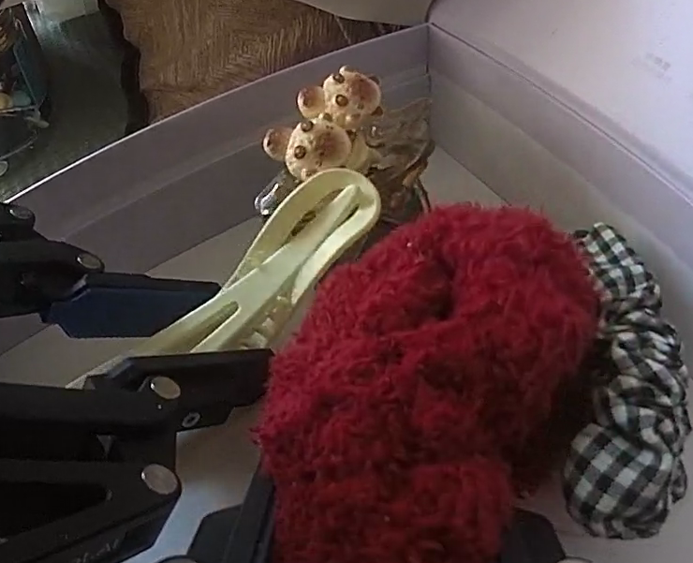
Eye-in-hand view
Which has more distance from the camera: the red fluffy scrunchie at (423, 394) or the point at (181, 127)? The point at (181, 127).
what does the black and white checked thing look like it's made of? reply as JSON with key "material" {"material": "fabric"}
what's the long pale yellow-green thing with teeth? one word clip
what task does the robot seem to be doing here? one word picking
